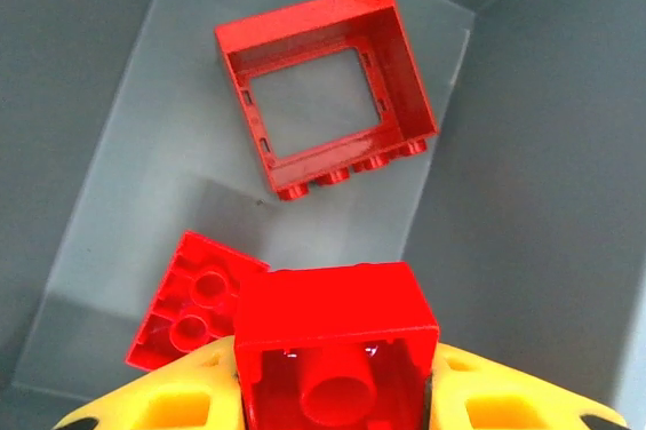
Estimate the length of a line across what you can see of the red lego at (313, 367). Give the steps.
True size ≈ 2.9 cm
Edges: (237, 367), (431, 367)
Size in pixels = 431 − 237 = 194 px
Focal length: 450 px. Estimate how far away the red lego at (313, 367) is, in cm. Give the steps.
Depth = focal length × true size / size in pixels = 450 × 2.9 / 194 = 6.7 cm
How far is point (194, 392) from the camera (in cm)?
6.8
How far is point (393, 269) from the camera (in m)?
0.077
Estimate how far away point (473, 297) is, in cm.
13.6
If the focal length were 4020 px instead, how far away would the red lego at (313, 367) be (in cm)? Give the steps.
Depth = focal length × true size / size in pixels = 4020 × 2.9 / 194 = 60.1 cm
